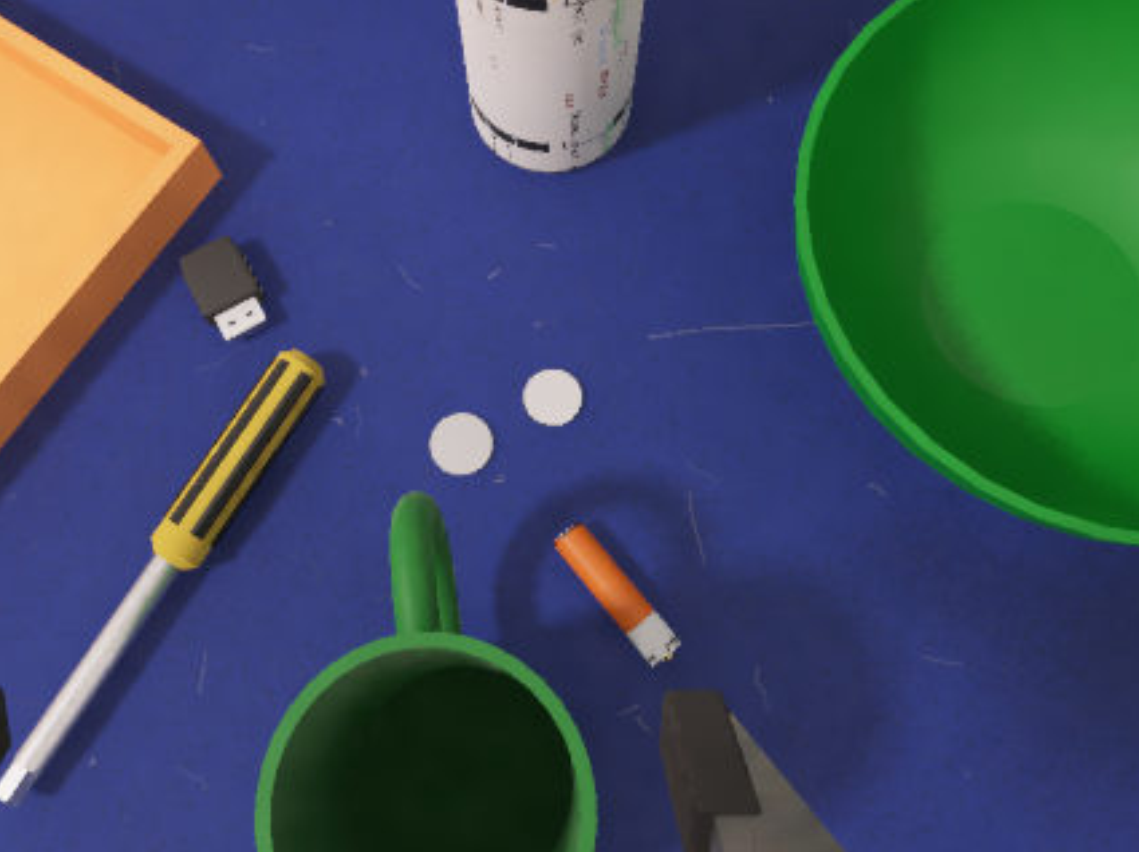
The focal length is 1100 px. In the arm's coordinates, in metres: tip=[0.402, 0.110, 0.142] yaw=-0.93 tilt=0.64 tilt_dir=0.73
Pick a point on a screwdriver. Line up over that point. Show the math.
Screwdriver: pixel (180, 545)
Spot straight below the gripper: (458, 713)
Gap right in the image ≈ -0.079 m
Gap up in the image ≈ 0.045 m
Image right, in the arm's axes = (cos(yaw), sin(yaw)) = (cos(-0.93), sin(-0.93)) = (0.598, -0.802)
Image up, in the arm's axes = (-sin(yaw), cos(yaw)) = (0.802, 0.598)
Move = gap right × image right + gap up × image up = -0.079 × (0.598, -0.802) + 0.045 × (0.802, 0.598) = (-0.011, 0.090) m
Goal = tip + move = (0.402, 0.110) + (-0.011, 0.090) = (0.391, 0.200) m
Length of the move = √((-0.011)² + 0.090²) = 0.091 m
Already lined up (within 0.02 m)? 0.091 ≥ 0.02, so no
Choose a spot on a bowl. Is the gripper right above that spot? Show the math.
Bowl: pixel (1132, 247)
Spot straight below the gripper: (458, 713)
Gap right in the image ≈ 0.207 m
Gap up in the image ≈ 0.137 m
Image right, in the arm's axes = (cos(yaw), sin(yaw)) = (cos(-0.93), sin(-0.93)) = (0.598, -0.802)
Image up, in the arm's axes = (-sin(yaw), cos(yaw)) = (0.802, 0.598)
Move = gap right × image right + gap up × image up = 0.207 × (0.598, -0.802) + 0.137 × (0.802, 0.598) = (0.234, -0.084) m
Goal = tip + move = (0.402, 0.110) + (0.234, -0.084) = (0.636, 0.026) m
Length of the move = √(0.234² + (-0.084)²) = 0.249 m
Lined up (within 0.02 m)? 0.249 ≥ 0.02, so no
